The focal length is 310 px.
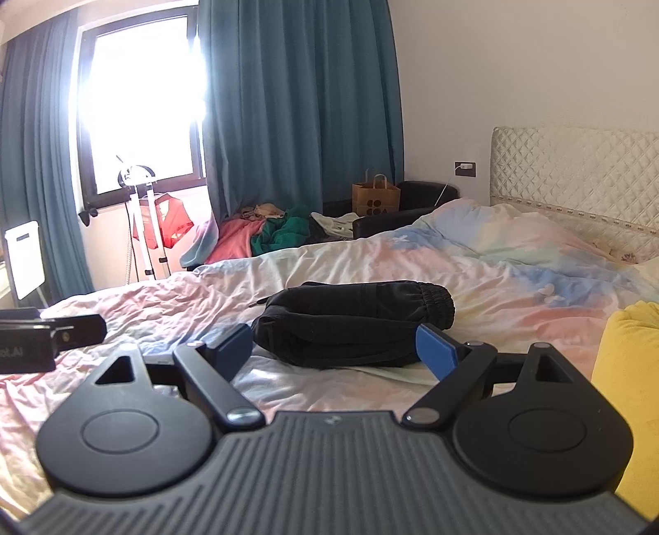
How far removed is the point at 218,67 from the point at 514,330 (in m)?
1.981

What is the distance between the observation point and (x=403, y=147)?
2.208m

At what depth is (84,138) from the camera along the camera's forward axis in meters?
1.494

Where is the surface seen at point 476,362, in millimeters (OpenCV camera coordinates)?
(41, 31, 80)

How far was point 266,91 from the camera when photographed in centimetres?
174.7

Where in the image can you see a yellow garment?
(626, 391)

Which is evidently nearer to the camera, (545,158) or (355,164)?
(545,158)

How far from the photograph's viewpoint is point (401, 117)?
2.133 m

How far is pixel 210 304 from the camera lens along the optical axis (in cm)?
73.3

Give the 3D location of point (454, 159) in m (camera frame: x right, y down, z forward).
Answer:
(0.740, -0.608, 1.749)

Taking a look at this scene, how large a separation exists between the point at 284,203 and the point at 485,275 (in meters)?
1.518

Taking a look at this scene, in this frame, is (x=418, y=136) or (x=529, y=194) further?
(x=418, y=136)

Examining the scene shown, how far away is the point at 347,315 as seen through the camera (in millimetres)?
489

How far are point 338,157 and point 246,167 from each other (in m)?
0.648

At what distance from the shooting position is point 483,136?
147.7cm

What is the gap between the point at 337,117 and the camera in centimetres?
198.7

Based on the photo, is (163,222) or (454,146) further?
(454,146)

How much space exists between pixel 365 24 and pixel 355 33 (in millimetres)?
116
